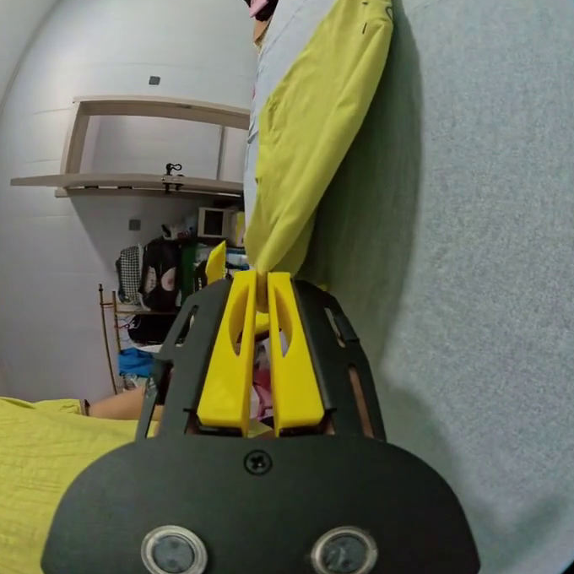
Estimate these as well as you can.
[request] How far from the camera would you say pixel column 98, row 130 is? Give it in metres.
[reply] About 2.04 m.
[request] Depth ordering question: pixel column 212, row 144 in front of pixel column 102, row 219 relative to the camera? Reply YES or NO.
[reply] NO.
[request] Please tell me the depth of pixel column 392, row 125 as seen from the camera. Give it in metres.
[reply] About 0.25 m.
[request] How far does pixel column 122, row 155 lie from the point of view of this shot? Give it in metres.
[reply] About 2.27 m.
[request] Range to pixel column 421, row 293? Give it in metres.
[reply] About 0.23 m.
